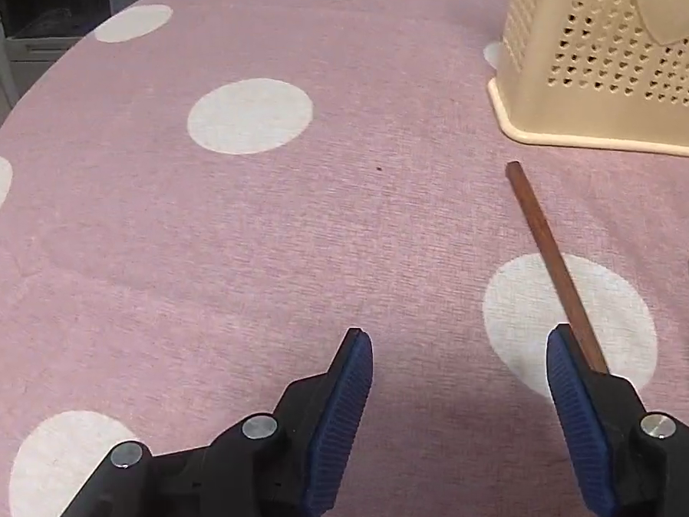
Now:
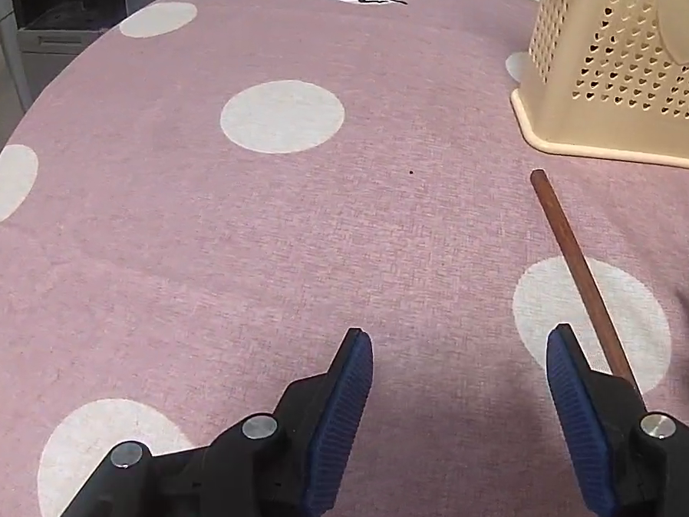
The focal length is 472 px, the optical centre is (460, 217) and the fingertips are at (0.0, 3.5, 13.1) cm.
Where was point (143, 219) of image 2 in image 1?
[110, 226]
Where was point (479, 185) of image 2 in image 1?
[450, 180]
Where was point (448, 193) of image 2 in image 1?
[418, 189]
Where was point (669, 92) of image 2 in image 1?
[652, 75]
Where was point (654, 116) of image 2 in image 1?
[638, 101]
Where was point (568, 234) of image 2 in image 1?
[544, 228]
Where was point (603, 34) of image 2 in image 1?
[578, 15]
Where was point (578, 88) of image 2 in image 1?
[554, 74]
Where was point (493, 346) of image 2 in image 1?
[461, 351]
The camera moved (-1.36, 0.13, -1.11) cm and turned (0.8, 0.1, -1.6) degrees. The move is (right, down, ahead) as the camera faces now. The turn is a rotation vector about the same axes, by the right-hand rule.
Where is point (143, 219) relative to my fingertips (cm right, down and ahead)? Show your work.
Same point in image 1: (110, 226)
Lens distortion: too large to triangulate
Estimated depth ≈ 17.8 cm
Right of the camera ≈ -14.3 cm
Down from the camera ≈ 0.1 cm
From the fingertips = (right, down, depth) − fingertips = (-14.3, 0.1, 17.8) − (0.0, 3.5, 13.1) = (-14.3, -3.4, 4.7) cm
Would the fingertips close on that exact spot? no
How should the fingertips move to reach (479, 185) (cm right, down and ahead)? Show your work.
Same point in image 1: (450, 180)
Lens distortion: small
Corrected for the turn = (450, 180) rotated by (-0.8, -0.1, 1.6) degrees = (450, 186)
Shift in x = 450 − 479 = -29 px
Pixels from centre = 450 − 460 = -10 px
Depth = (focal length × move right − pixels from centre × move ahead) ÷ shift = (472 × (-1.36) − (-10) × (-1.11)) ÷ (-29) = (-641.92 − 11.1) ÷ (-29) = -653.02 ÷ (-29) = 22.5 cm
Right of the camera = (x − centre x) × depth ÷ focal length = (479 − 460) × 22.5 ÷ 472 = 0.9 cm
Down from the camera = (y − centre y) × depth ÷ focal length = (185 − 217) × 22.5 ÷ 472 = -1.5 cm
From the fingertips = (right, down, depth) − fingertips = (0.9, -1.5, 22.5) − (0.0, 3.5, 13.1) = (0.9, -5.0, 9.4) cm
Would the fingertips close on that exact spot? no
